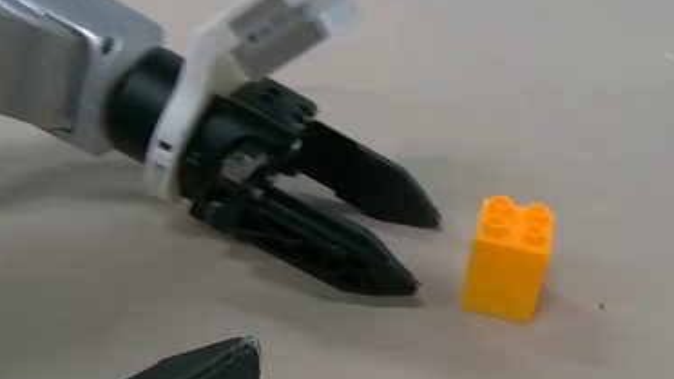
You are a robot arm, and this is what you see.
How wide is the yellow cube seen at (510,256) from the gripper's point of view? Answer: ~0.030 metres.
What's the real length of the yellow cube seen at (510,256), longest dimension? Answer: ~0.049 metres.
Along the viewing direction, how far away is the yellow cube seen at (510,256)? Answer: ~0.278 metres.
